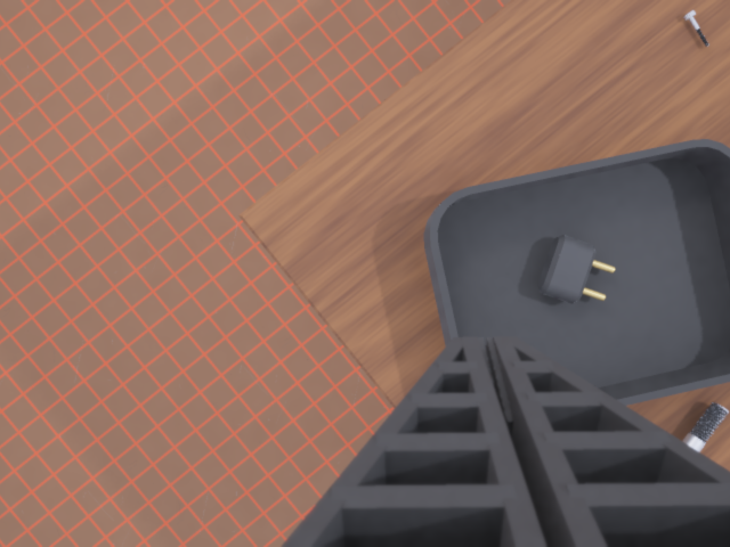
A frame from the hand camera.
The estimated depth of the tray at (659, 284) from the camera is 38 centimetres.
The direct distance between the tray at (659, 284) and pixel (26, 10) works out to 115 centimetres.
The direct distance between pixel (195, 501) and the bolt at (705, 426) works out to 91 centimetres.
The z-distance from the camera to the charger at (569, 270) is 36 centimetres.
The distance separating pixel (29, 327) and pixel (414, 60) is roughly 83 centimetres.
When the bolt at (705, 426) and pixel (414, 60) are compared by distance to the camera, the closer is the bolt at (705, 426).
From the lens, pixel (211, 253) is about 106 centimetres away.
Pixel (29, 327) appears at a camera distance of 106 centimetres.
